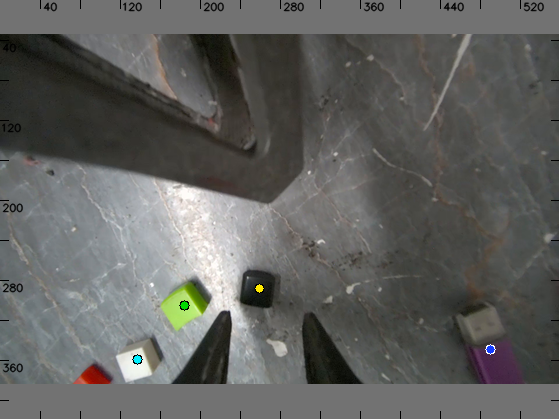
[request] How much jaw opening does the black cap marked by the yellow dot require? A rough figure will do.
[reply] 0.02 m.
